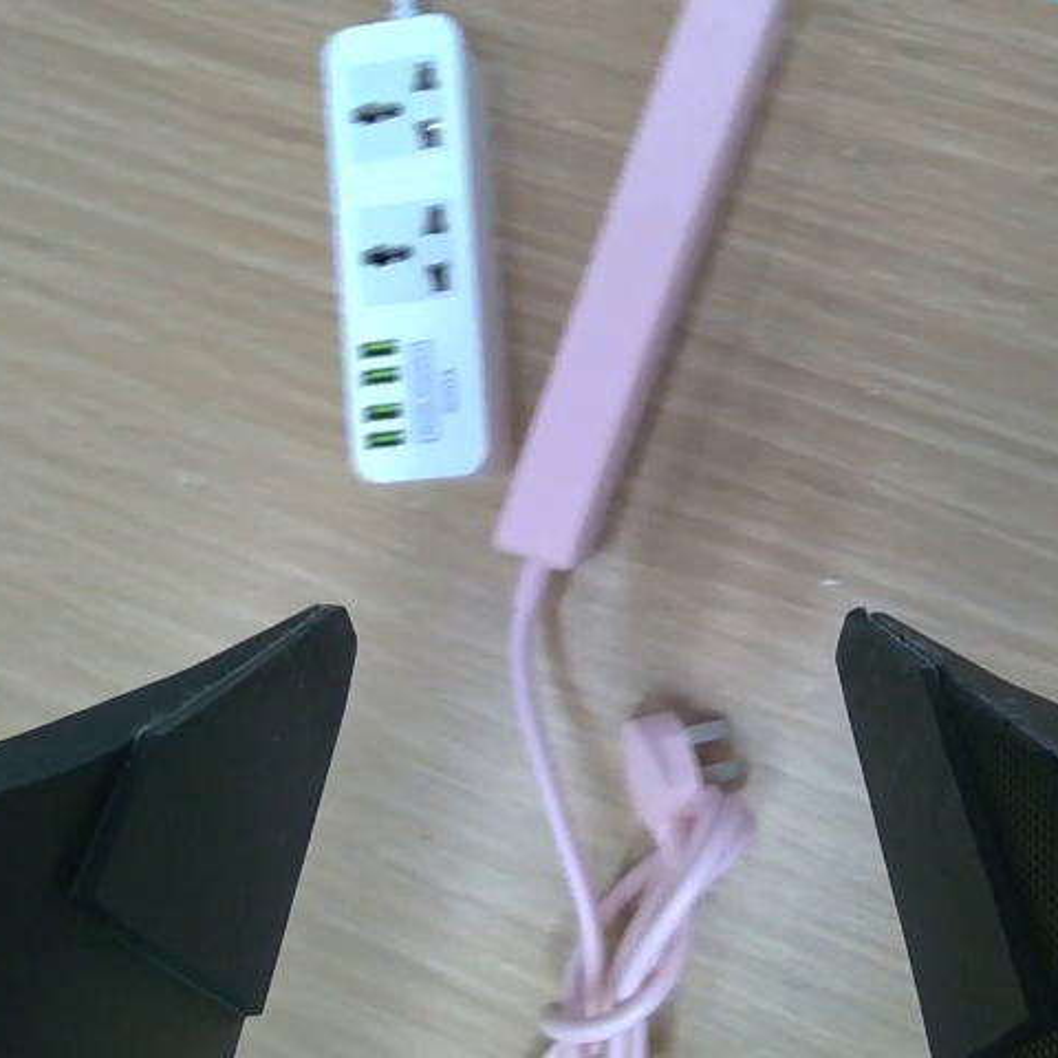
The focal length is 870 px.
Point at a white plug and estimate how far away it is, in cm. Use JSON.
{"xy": [408, 115], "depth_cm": 29.0}
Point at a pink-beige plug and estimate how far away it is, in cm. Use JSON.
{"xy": [653, 241], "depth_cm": 26.7}
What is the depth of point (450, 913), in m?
0.326
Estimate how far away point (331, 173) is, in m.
0.327
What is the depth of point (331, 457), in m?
0.329
